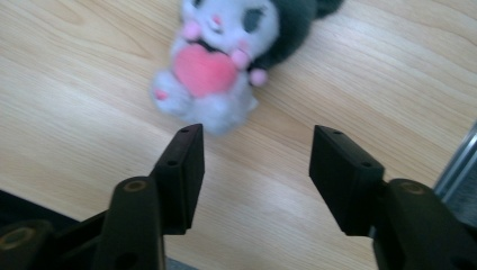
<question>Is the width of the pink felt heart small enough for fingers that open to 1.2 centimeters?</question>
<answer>no</answer>
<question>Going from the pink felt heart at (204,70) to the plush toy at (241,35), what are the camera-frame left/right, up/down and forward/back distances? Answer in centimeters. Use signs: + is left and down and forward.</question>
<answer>(-1.8, -1.7, +0.1)</answer>
